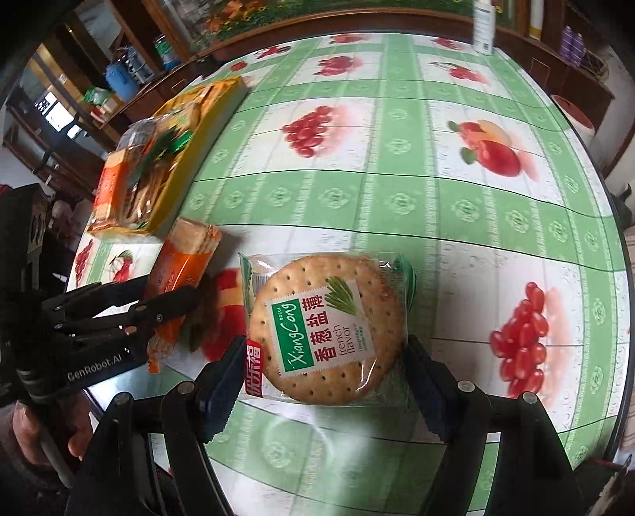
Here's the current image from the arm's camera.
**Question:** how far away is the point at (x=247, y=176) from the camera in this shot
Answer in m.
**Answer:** 0.212 m, roughly.

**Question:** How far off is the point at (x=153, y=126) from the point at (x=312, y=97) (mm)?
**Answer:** I get 238 mm.

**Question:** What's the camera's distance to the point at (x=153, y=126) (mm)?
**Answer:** Around 247 mm.

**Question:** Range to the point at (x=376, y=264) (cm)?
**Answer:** I'd say 11.5 cm.

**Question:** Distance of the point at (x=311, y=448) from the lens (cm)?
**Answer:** 12.2 cm from the camera.

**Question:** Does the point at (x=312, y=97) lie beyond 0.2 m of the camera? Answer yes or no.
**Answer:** Yes

